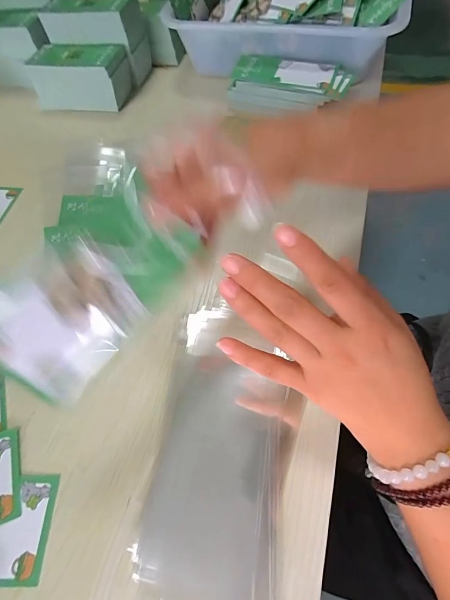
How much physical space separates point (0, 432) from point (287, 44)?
54.1cm

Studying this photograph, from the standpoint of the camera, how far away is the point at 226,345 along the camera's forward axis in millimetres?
198

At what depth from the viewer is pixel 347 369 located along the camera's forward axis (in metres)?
0.186

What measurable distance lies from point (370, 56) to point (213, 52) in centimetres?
22.0

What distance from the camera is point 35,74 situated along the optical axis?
46.2cm

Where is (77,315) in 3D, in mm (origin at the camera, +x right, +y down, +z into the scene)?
(-82, 9, 179)

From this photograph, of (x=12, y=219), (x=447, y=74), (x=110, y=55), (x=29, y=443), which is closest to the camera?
(x=29, y=443)

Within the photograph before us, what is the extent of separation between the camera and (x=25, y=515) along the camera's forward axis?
23.3 centimetres

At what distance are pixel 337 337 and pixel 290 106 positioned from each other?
376 mm

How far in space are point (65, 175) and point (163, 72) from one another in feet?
1.108

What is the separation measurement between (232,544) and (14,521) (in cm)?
15.8

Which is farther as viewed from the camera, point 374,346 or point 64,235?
point 64,235

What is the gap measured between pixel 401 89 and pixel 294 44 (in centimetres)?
170.3

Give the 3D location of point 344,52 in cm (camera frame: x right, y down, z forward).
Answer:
(15.6, -32.3, 42.0)

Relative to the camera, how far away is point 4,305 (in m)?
0.316

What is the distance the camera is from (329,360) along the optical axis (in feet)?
0.614

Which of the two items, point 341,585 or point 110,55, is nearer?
point 341,585

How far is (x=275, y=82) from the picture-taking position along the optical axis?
41.9 centimetres

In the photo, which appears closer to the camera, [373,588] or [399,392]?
[399,392]

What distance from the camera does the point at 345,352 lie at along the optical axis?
184mm

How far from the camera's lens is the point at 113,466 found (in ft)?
0.820

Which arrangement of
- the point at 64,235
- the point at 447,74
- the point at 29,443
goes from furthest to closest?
the point at 447,74 > the point at 64,235 > the point at 29,443

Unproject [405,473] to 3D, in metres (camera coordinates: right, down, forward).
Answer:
(0.105, 0.101, 0.187)
